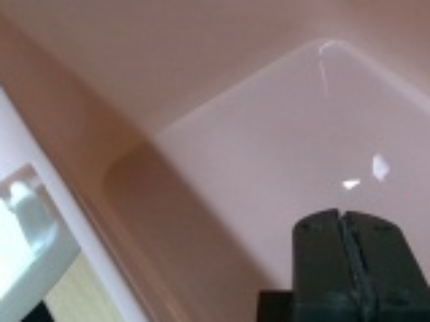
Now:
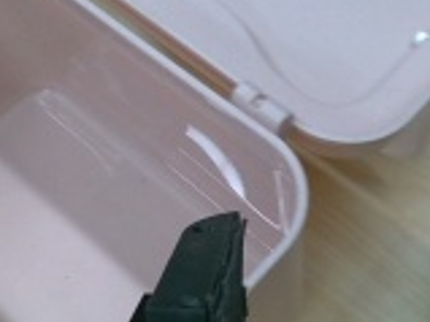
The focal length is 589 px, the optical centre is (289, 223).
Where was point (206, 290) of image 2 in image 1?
on the gripper
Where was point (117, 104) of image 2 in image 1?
out of view
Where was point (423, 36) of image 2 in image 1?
out of view
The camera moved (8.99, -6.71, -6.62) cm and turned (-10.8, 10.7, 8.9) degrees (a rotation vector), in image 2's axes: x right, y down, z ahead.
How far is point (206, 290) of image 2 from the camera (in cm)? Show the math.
In image 1: it moves with the camera, so can't triangulate
Depth ≈ 7.8 cm
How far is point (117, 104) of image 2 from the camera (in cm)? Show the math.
In image 1: out of view, so can't triangulate
Depth ≈ 29.4 cm
